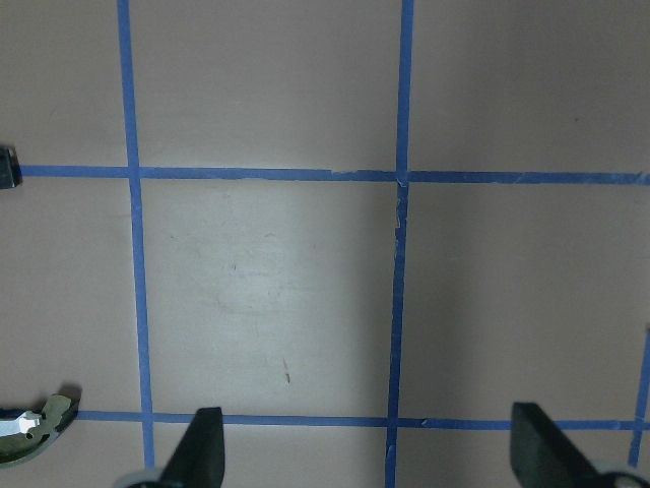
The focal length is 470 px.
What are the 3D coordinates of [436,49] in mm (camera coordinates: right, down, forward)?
(92, -167, 399)

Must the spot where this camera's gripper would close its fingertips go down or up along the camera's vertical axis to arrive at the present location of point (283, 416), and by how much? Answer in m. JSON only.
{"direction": "down", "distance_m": 0.110}

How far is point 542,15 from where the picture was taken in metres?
0.393

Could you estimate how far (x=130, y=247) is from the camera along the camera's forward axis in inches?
17.08

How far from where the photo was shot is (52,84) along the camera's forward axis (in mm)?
409

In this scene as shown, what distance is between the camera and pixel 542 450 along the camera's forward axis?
0.123m

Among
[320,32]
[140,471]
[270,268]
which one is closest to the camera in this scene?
[320,32]

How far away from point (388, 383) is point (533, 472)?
0.334 meters

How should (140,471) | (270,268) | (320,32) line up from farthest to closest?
(140,471) → (270,268) → (320,32)

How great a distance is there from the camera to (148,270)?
43.7 cm

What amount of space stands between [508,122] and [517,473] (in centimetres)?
33.6

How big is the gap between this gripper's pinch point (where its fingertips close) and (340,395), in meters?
0.310

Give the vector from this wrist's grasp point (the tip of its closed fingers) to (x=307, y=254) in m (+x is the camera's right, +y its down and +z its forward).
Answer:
(-0.031, -0.049, 0.273)

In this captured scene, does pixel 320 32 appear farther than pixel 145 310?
No

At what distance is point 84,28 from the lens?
15.75 inches

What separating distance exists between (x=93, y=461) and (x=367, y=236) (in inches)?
14.00

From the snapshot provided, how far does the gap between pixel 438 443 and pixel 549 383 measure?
4.83 inches

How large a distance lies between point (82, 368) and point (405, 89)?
0.399 m

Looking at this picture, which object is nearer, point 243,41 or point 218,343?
point 243,41

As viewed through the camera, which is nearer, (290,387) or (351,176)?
(351,176)

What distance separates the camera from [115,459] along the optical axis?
473 mm

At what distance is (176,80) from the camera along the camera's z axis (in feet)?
1.335

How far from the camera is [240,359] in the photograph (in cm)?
45.2

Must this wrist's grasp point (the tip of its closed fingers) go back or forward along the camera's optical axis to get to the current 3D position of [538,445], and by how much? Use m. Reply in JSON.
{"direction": "back", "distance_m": 0.035}

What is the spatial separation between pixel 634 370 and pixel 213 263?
1.350ft

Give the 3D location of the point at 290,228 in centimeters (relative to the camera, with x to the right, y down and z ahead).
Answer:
(-3.3, -1.6, 42.8)

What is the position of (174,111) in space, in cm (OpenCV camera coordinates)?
(-13.4, -11.8, 41.1)
